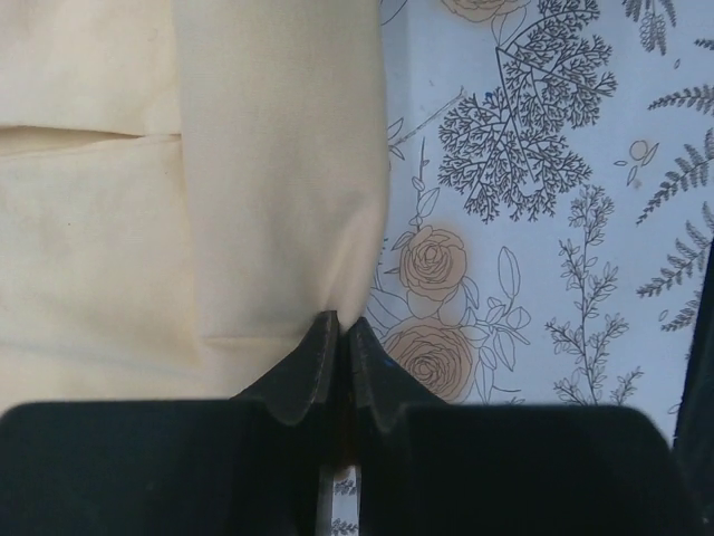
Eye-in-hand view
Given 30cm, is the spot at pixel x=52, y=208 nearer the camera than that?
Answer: Yes.
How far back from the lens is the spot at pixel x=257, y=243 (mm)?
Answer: 132mm.
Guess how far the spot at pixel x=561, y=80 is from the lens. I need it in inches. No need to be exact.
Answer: 6in.
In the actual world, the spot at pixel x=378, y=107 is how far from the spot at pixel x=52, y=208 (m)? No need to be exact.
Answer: 0.11m.
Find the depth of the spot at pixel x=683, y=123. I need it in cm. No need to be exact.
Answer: 17cm.
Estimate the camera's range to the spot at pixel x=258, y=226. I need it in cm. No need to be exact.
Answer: 13cm.
